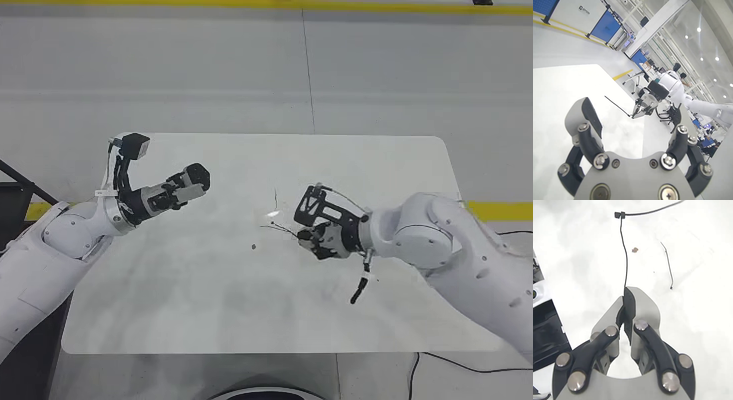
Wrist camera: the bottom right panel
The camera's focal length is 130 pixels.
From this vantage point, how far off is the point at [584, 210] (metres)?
I'd estimate 0.280 metres.

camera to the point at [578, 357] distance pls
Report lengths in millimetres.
69 millimetres or so.

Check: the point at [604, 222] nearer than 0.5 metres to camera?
Yes.

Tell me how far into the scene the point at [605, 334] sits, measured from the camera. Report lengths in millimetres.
It's 84 millimetres away.

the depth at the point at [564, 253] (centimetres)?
Estimated at 29.7 centimetres.

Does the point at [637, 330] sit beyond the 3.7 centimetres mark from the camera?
Yes.

